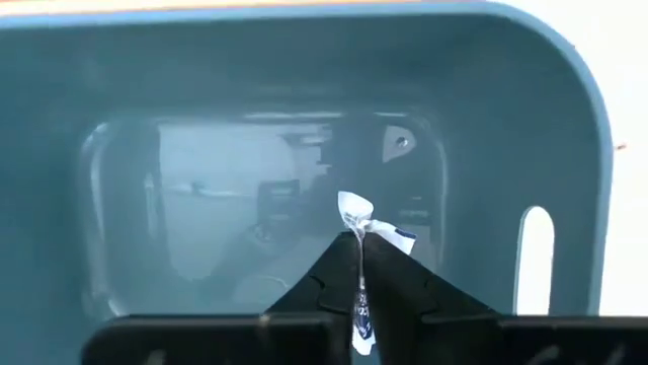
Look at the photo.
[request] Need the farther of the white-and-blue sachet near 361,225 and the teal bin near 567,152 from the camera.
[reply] The white-and-blue sachet is further.
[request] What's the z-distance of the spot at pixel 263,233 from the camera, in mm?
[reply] 161 millimeters or so.
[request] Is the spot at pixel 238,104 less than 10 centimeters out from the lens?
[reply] no
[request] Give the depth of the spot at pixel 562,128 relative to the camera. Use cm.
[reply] That's 8.3 centimeters.
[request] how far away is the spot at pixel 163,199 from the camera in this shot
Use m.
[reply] 0.162 meters from the camera.
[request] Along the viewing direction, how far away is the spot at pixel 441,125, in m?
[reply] 0.144 meters, roughly.
